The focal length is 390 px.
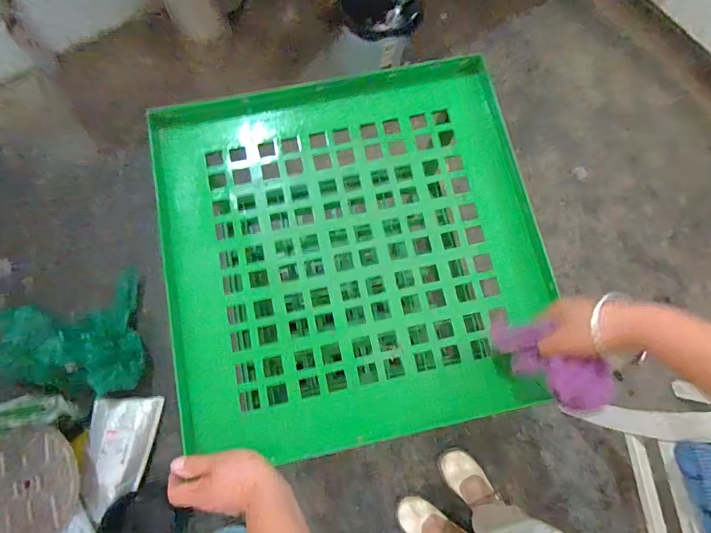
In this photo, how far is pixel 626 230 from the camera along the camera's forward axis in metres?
1.268

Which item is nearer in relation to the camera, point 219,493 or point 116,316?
point 219,493

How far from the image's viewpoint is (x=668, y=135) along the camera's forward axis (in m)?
1.299

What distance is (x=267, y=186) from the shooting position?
0.562m

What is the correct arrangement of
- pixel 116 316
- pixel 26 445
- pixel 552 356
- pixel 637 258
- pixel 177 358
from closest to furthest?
pixel 552 356
pixel 177 358
pixel 26 445
pixel 116 316
pixel 637 258

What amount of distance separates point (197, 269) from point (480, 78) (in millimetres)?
483

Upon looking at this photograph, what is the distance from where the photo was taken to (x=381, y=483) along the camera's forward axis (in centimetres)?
109.7

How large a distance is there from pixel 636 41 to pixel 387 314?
161.5 centimetres

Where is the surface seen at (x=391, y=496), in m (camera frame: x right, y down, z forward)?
(0.100, 0.632, 1.084)

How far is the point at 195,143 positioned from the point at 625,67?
1438 mm

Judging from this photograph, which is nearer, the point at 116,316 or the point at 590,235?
the point at 116,316

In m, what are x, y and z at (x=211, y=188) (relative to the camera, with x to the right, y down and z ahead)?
(-0.203, -0.110, 0.557)

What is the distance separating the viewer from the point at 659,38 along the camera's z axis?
4.604ft

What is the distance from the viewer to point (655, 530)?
0.803 meters

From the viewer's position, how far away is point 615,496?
3.424 ft

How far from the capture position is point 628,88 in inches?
51.98

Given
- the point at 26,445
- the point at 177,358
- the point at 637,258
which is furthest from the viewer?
the point at 637,258

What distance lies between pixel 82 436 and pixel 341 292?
0.956 meters

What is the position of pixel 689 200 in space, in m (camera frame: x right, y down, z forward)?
(1.072, -0.214, 1.267)

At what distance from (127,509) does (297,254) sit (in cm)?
90.5

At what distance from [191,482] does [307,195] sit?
379 mm

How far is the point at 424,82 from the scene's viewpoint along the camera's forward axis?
59.0 cm

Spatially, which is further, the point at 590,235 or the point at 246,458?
the point at 590,235
